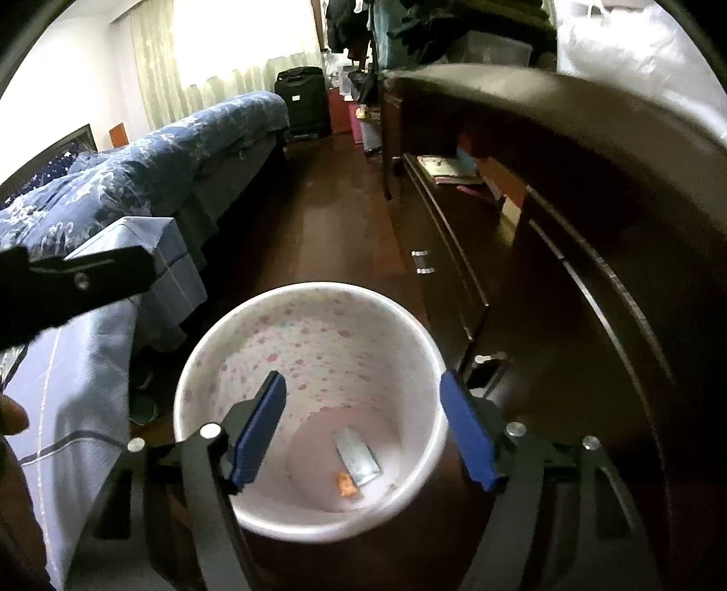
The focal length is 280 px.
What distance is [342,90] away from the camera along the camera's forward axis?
68.28 inches

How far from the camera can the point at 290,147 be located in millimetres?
2173

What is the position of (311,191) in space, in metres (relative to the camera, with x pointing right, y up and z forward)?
(-0.293, 0.606, 1.431)

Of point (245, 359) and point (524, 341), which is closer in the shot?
point (524, 341)

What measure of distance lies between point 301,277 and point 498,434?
3.029 feet

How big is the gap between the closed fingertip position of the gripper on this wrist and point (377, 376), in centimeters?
21.2

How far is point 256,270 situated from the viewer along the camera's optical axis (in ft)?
3.248

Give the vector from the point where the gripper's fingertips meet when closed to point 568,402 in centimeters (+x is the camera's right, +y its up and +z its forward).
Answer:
(15.0, -3.7, 2.7)

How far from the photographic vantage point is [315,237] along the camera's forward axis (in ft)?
3.637

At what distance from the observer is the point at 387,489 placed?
337 mm

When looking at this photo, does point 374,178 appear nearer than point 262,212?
No

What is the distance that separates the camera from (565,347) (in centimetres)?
16.3

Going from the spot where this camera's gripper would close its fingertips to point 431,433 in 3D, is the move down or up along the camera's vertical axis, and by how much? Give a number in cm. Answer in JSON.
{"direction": "down", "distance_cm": 4.8}

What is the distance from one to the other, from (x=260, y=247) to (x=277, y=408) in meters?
1.106

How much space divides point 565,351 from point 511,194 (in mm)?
255

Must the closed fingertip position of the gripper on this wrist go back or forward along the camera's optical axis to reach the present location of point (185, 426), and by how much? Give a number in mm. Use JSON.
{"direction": "forward", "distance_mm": 41}

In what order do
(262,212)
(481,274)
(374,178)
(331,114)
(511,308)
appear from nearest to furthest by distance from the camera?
(511,308), (481,274), (262,212), (374,178), (331,114)

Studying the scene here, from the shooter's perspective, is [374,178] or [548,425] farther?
[374,178]

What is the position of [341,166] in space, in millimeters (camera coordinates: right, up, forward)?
(-154, 890, 1675)

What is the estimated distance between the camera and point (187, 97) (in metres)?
1.919

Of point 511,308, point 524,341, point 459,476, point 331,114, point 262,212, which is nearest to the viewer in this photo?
point 524,341

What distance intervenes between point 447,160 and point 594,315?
0.649 meters

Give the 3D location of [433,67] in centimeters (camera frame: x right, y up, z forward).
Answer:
(10.9, 37.3, 31.7)

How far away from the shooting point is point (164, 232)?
36.1cm

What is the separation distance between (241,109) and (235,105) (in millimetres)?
38

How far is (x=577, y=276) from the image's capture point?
14.5cm

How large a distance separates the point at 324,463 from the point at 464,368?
262 mm
